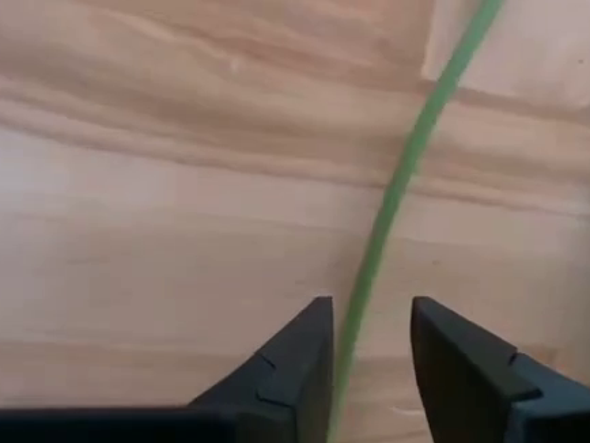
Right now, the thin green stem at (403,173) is 5 cm from the gripper tips.
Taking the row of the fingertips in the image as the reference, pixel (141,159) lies above it.
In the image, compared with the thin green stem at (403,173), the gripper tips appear lower.
